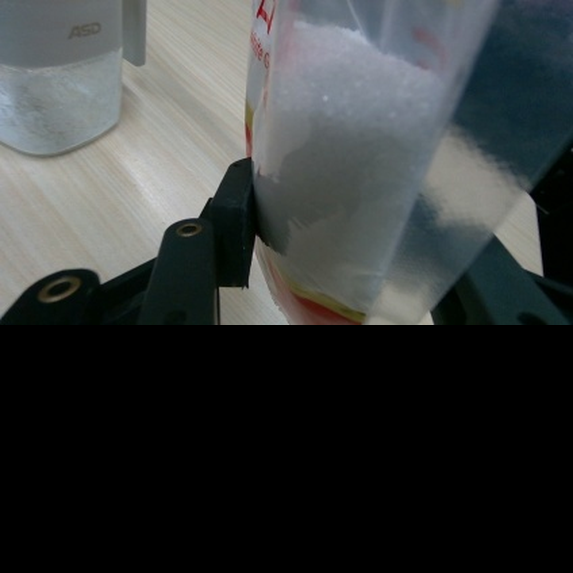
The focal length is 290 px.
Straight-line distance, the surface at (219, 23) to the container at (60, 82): 29 cm.
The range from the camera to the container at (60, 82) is 15 cm.
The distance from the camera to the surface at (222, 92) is 30 cm.
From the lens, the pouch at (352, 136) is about 5 cm away.
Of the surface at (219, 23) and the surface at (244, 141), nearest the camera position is the surface at (244, 141).
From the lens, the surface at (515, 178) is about 5 cm away.
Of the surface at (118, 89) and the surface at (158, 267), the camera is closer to the surface at (158, 267).
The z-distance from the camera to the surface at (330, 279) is 7 cm.
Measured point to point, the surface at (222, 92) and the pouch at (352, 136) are 27 cm apart.
